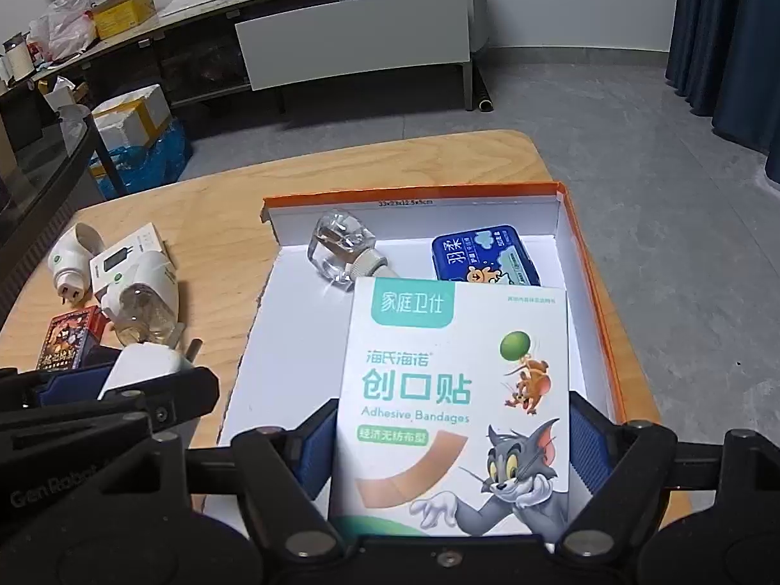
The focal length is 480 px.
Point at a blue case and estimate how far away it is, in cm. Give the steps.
Pixel: (487, 256)
Endpoints: (432, 251), (527, 255)
Size in the image = sqrt((527 - 432)^2 + (255 - 251)^2) = 95 px
Actual size: about 6.2 cm
Distance from the camera = focal length * actual size / size in the image = 480 * 6.2 / 95 = 31.3 cm
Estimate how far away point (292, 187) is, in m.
0.446
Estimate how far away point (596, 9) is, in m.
1.421
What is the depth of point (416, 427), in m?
0.122
